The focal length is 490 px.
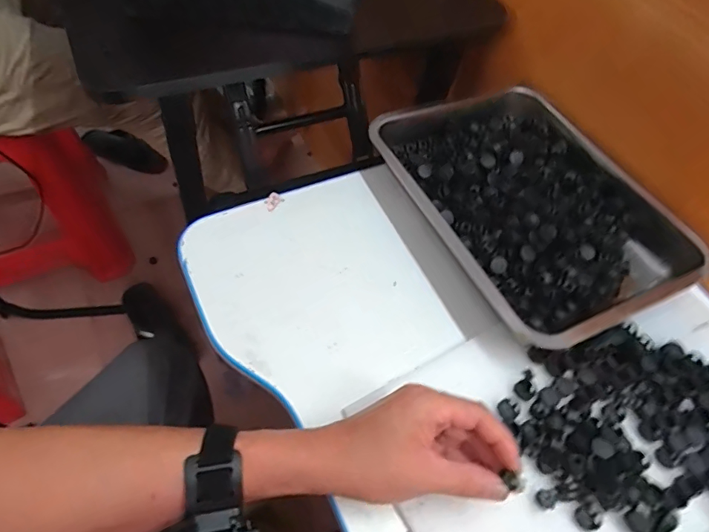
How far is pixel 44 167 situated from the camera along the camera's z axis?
0.895m

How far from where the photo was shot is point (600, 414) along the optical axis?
1.365ft

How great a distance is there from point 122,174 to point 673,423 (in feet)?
4.576

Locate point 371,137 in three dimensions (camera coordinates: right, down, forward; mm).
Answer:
(19, -144, 543)

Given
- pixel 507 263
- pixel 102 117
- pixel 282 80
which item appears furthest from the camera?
pixel 282 80

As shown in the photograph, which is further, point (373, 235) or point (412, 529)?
point (373, 235)

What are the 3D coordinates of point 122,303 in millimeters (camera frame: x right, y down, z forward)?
(-562, 91, 1149)

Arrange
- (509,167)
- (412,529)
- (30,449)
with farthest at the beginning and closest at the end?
(509,167), (412,529), (30,449)

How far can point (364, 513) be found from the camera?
1.208ft

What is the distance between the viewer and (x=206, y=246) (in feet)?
1.591

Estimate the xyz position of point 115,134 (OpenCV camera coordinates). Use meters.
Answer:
(-0.751, -0.411, 1.484)

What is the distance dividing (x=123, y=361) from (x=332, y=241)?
1.203 feet

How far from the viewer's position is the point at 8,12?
30.70 inches

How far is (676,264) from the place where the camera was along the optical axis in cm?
50.7

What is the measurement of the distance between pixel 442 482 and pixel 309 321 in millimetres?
186

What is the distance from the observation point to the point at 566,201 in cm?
51.5

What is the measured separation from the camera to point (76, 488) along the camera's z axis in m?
0.286

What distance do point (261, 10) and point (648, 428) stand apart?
53.7cm

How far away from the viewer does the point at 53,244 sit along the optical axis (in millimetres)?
1016

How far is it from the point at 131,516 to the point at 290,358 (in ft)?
0.565

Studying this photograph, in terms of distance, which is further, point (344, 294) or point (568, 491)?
point (344, 294)

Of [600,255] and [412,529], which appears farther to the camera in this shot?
[600,255]

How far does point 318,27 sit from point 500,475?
1.585 ft
